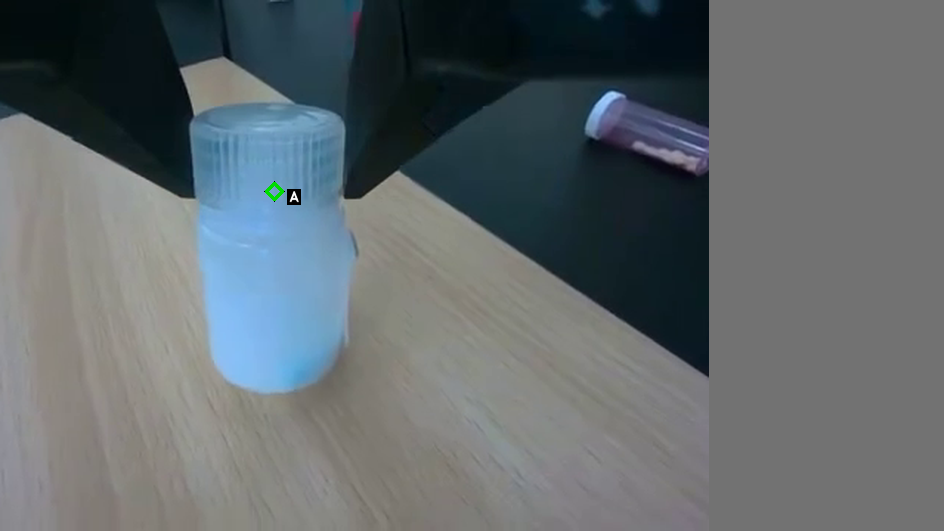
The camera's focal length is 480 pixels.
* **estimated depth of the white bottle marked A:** 3.6 inches
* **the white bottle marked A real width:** 1.4 inches
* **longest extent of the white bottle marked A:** 2.6 inches
